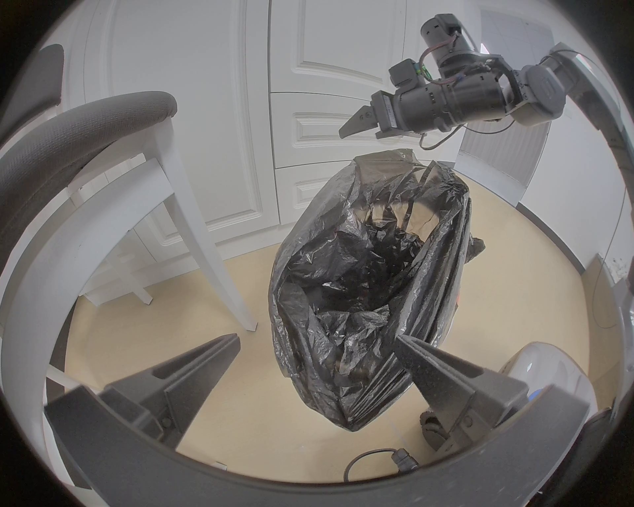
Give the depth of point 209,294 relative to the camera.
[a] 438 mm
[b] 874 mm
a
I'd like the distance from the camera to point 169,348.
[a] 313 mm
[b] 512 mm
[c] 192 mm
a
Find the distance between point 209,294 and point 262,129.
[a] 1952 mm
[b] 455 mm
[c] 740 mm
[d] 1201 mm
b
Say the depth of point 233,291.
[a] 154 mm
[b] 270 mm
b
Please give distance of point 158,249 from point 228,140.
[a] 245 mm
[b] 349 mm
b
